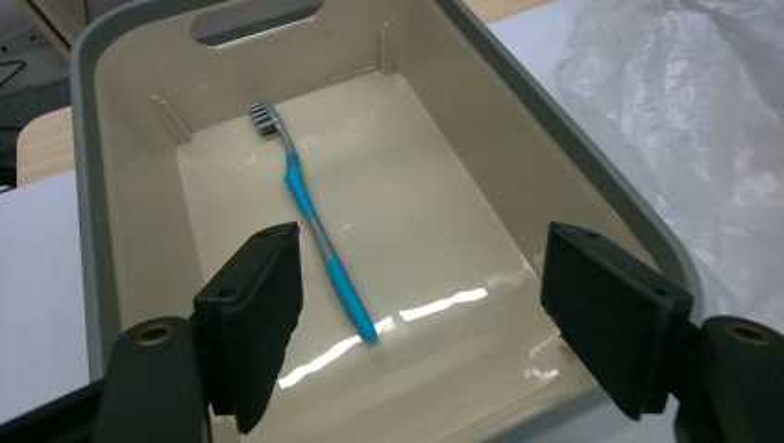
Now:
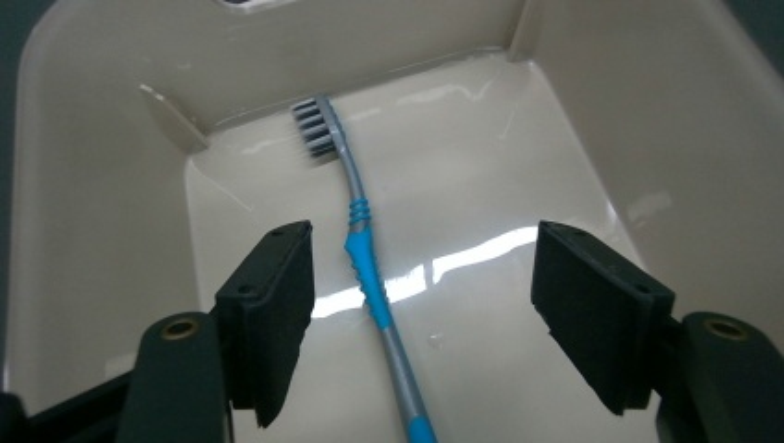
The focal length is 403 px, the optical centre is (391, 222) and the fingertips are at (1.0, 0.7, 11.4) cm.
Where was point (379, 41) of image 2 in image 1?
[299, 65]
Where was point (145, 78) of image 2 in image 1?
[154, 90]
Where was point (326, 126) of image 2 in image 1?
[269, 116]
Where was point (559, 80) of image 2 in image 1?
[413, 81]
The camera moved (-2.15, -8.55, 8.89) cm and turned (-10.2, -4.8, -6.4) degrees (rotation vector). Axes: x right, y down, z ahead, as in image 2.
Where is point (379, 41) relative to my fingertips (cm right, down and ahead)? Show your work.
Match in image 1: (299, 65)
Lens distortion: small
Corrected for the turn = (299, 65) rotated by (10.2, 4.8, 6.4) degrees = (351, -30)
Shift in y = -30 - 41 = -71 px
Pixels from centre = -30 - 222 = -252 px
Depth = (focal length * move down - pixels from centre * move ahead) / shift = (403 * (-8.55) - (-252) * 8.89) / (-71) = (-3445.65 - (-2240.28)) / (-71) = -1205.37 / (-71) = 17.0 cm
Right of the camera = (x - centre x) * depth / focal length = (379 - 391) * 17.0 / 403 = -0.5 cm
Down from the camera = (y - centre y) * depth / focal length = (41 - 222) * 17.0 / 403 = -7.6 cm
From the fingertips = (right, down, depth) - fingertips = (-0.5, -7.6, 17.0) - (1.0, 0.7, 11.4) = (-1.5, -8.3, 5.6) cm
Between the fingers? no
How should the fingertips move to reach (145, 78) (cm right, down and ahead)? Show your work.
Match in image 1: (154, 90)
Lens distortion: small
Corrected for the turn = (154, 90) rotated by (10.2, 4.8, 6.4) degrees = (201, -13)
Shift in y = -13 - 78 = -91 px
Pixels from centre = -13 - 222 = -235 px
Depth = (focal length * move down - pixels from centre * move ahead) / shift = (403 * (-8.55) - (-235) * 8.89) / (-91) = (-3445.65 - (-2089.15)) / (-91) = -1356.5 / (-91) = 14.9 cm
Right of the camera = (x - centre x) * depth / focal length = (145 - 391) * 14.9 / 403 = -9.1 cm
Down from the camera = (y - centre y) * depth / focal length = (78 - 222) * 14.9 / 403 = -5.3 cm
From the fingertips = (right, down, depth) - fingertips = (-9.1, -5.3, 14.9) - (1.0, 0.7, 11.4) = (-10.1, -6.0, 3.5) cm
Between the fingers? no
